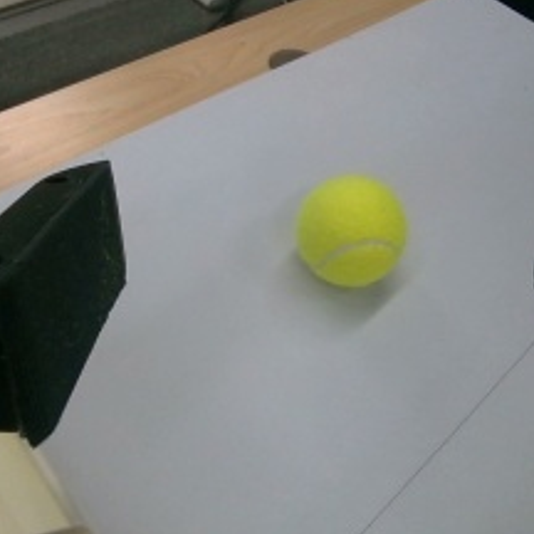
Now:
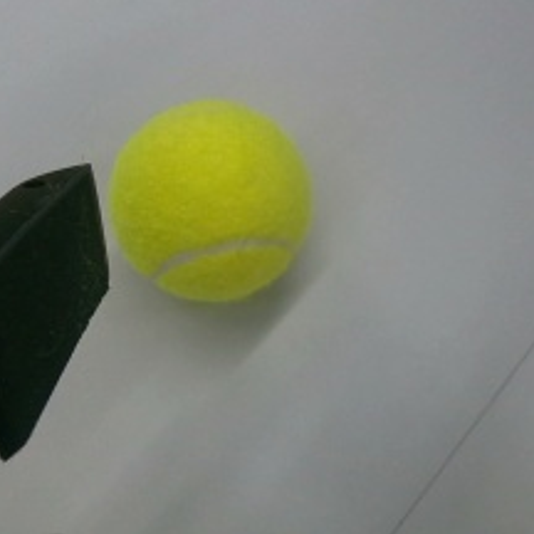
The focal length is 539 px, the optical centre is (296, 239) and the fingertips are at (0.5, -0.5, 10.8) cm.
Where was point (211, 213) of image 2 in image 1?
[362, 224]
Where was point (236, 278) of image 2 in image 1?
[367, 267]
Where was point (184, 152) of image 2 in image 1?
[348, 192]
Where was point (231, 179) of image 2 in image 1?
[373, 207]
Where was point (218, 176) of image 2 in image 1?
[367, 205]
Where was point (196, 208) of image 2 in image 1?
[355, 221]
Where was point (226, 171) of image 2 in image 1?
[371, 203]
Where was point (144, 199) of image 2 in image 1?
[325, 217]
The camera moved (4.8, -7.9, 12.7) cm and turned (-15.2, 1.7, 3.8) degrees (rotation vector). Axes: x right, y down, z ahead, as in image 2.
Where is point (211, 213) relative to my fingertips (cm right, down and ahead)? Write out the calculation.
Same point in image 1: (362, 224)
Lens distortion: small
Corrected for the turn = (362, 224) rotated by (15.2, -1.7, -3.8) degrees = (342, 73)
Parallax in y = 73 - 213 = -140 px
Pixels from centre = 73 - 239 = -166 px
Depth = (focal length * move down - pixels from centre * move ahead) / parallax = (539 * (-7.9) - (-166) * 12.7) / (-140) = (-4258.1 - (-2108.2)) / (-140) = -2149.9 / (-140) = 15.4 cm
Right of the camera = (x - centre x) * depth / focal length = (211 - 296) * 15.4 / 539 = -2.4 cm
Down from the camera = (y - centre y) * depth / focal length = (213 - 239) * 15.4 / 539 = -0.7 cm
Offset = (right, down, depth) - fingertips = (-2.4, -0.7, 15.4) - (0.5, -0.5, 10.8) = (-2.9, -0.2, 4.6) cm
Between the fingers? no
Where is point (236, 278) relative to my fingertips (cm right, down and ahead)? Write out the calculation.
Same point in image 1: (367, 267)
Lens distortion: small
Corrected for the turn = (367, 267) rotated by (15.2, -1.7, -3.8) degrees = (349, 118)
Parallax in y = 118 - 278 = -160 px
Pixels from centre = 118 - 239 = -121 px
Depth = (focal length * move down - pixels from centre * move ahead) / parallax = (539 * (-7.9) - (-121) * 12.7) / (-160) = (-4258.1 - (-1536.7)) / (-160) = -2721.4 / (-160) = 17.0 cm
Right of the camera = (x - centre x) * depth / focal length = (236 - 296) * 17.0 / 539 = -1.9 cm
Down from the camera = (y - centre y) * depth / focal length = (278 - 239) * 17.0 / 539 = 1.2 cm
Offset = (right, down, depth) - fingertips = (-1.9, 1.2, 17.0) - (0.5, -0.5, 10.8) = (-2.4, 1.7, 6.2) cm
Between the fingers? no
